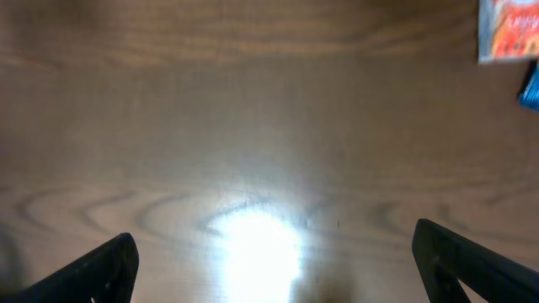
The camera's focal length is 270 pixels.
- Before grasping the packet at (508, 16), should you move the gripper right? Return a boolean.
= True
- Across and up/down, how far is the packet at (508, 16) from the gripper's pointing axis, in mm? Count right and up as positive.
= [244, 81]
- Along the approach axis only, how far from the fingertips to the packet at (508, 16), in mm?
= 238
